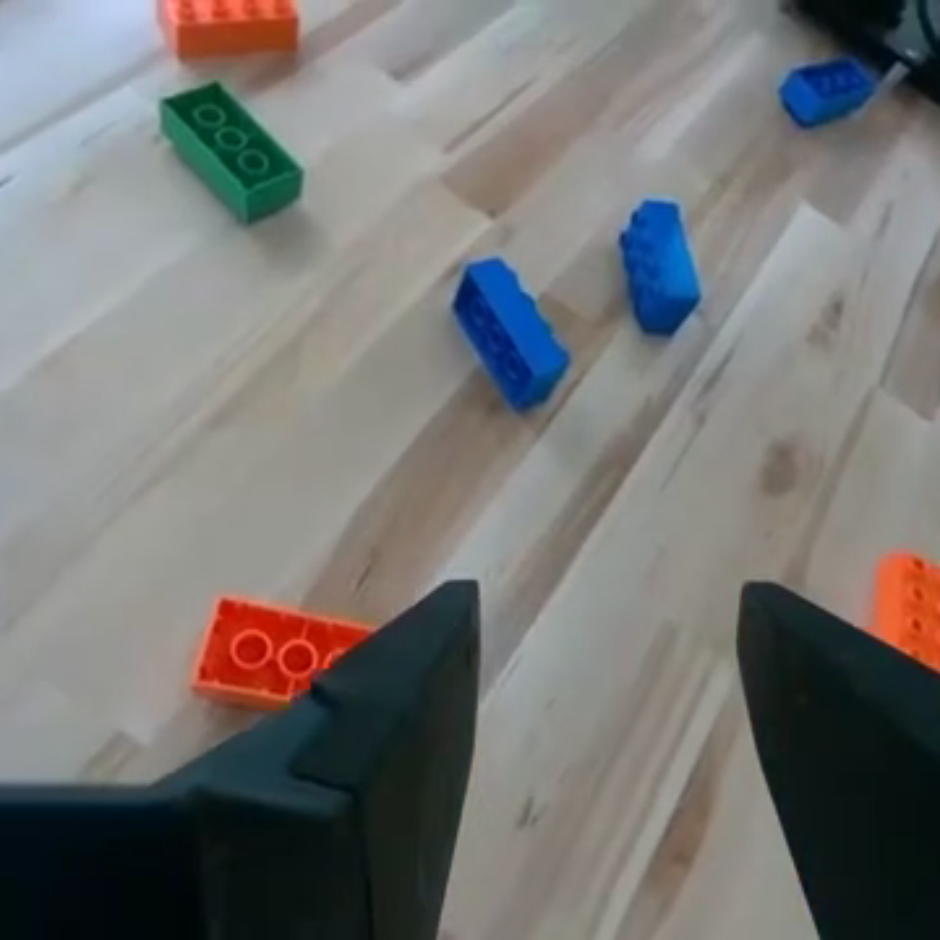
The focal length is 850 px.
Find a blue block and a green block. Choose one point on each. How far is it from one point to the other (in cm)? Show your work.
Blue block: at (526, 361), depth ~ 37.6 cm
Green block: at (231, 152), depth ~ 38.8 cm
Offset in the image plane ~ 16.8 cm
Depth offset = 38.8 - 37.6 = 1.2 cm
Distance = sqrt(offset in the image plane**2 + depth offset**2) = sqrt(16.8**2 + 1.2**2) = 16.8 cm
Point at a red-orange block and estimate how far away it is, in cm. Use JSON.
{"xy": [270, 648], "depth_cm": 29.4}
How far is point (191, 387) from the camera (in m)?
0.352
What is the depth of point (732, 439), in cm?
43.5
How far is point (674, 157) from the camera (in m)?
0.521
